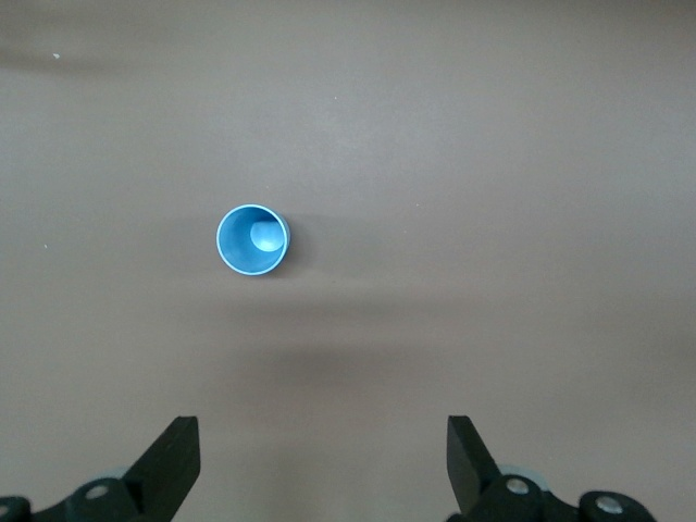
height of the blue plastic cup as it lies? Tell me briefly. The blue plastic cup stands 51 mm high.
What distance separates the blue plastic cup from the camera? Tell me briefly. The range from the camera to the blue plastic cup is 572 mm.
